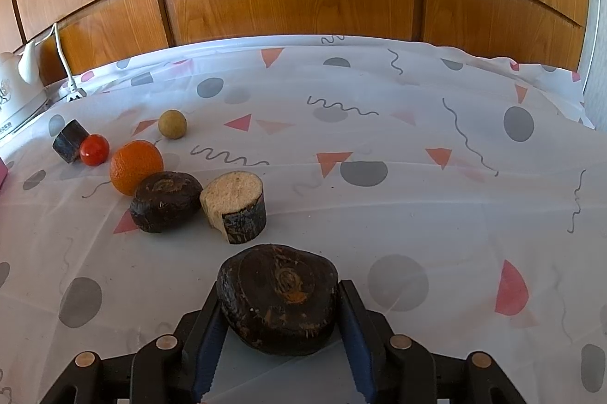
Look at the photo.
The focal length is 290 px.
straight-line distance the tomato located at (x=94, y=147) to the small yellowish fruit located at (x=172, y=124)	7.3 centimetres.
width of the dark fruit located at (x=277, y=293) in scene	4.4 centimetres.
